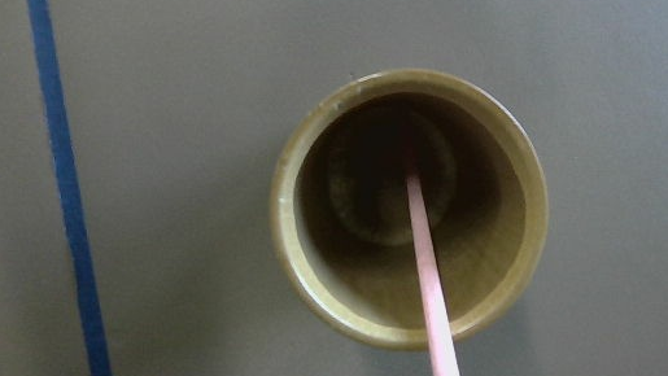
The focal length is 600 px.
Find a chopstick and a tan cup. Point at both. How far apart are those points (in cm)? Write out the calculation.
Chopstick: at (428, 280), depth ≈ 18.5 cm
Tan cup: at (283, 213), depth ≈ 17.3 cm
Difference in the image plane ≈ 4.8 cm
Depth difference = 18.5 − 17.3 = 1.2 cm
Straight-line distance = √(difference in the image plane² + depth difference²) = √(4.8² + 1.2²) = 4.9 cm
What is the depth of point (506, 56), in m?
0.31
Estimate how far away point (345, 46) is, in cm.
30.3
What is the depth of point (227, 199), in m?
0.30
